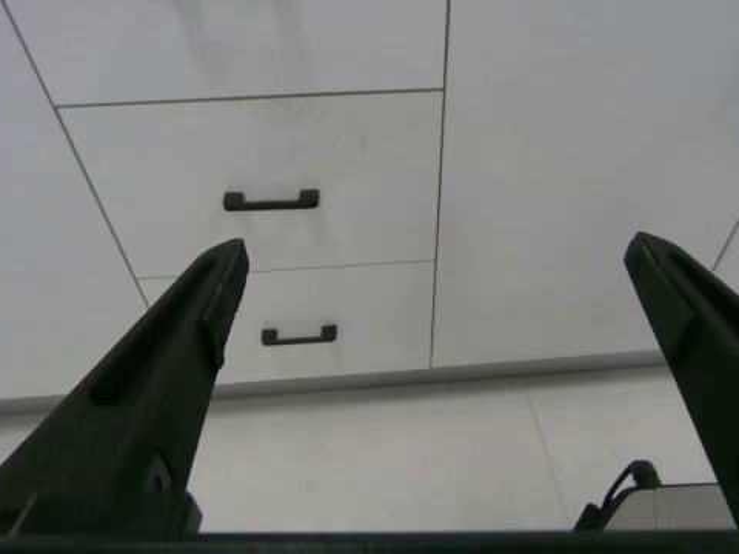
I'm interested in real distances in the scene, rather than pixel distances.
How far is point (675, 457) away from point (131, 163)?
0.850 m

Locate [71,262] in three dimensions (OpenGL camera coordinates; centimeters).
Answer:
(-35.0, 1.7, -62.0)

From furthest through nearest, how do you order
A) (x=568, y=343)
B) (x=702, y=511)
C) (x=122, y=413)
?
(x=568, y=343) > (x=702, y=511) > (x=122, y=413)

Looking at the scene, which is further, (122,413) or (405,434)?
(405,434)

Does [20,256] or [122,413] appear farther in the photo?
[20,256]

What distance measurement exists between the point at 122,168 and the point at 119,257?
121 mm

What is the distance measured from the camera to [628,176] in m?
0.569

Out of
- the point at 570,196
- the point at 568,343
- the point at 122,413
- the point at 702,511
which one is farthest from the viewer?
the point at 568,343

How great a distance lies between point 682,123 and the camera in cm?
53.0

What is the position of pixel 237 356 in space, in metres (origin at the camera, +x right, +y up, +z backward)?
(-0.186, -0.113, -0.729)

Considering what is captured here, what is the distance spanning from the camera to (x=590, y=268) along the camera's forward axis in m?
0.656

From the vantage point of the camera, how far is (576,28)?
46.6 centimetres

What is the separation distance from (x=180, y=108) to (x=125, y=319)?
1.007ft

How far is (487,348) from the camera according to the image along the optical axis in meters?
0.745

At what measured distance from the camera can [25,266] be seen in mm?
622

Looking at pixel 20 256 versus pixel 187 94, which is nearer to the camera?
pixel 187 94

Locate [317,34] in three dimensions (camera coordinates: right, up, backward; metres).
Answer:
(-0.047, 0.220, -0.466)

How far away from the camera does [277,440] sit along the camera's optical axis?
0.802m

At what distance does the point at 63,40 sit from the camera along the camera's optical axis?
0.469 metres

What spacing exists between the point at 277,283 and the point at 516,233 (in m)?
0.304

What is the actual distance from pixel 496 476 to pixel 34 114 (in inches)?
28.59

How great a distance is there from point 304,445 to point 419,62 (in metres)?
0.582

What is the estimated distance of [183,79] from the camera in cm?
49.0
